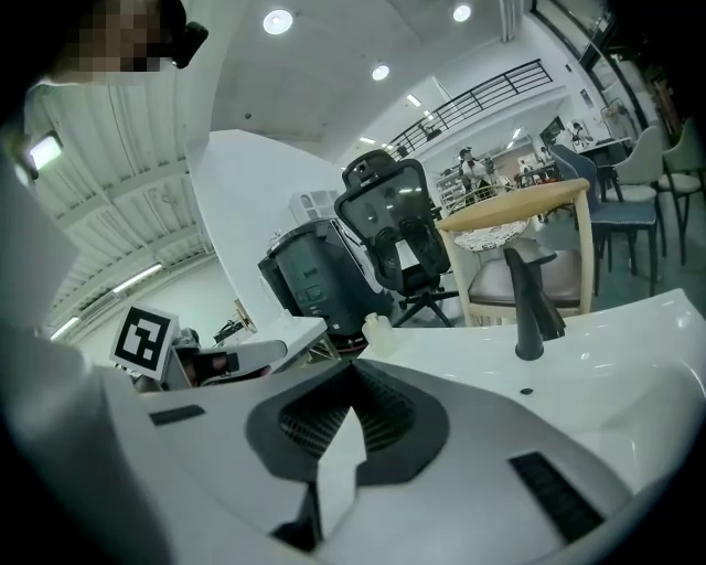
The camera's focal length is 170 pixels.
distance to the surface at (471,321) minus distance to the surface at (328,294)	-27.5 inches
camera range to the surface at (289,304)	62.1 inches
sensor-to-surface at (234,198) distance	73.4 inches
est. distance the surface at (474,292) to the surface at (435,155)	215.0 inches
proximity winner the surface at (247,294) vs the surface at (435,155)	the surface at (247,294)
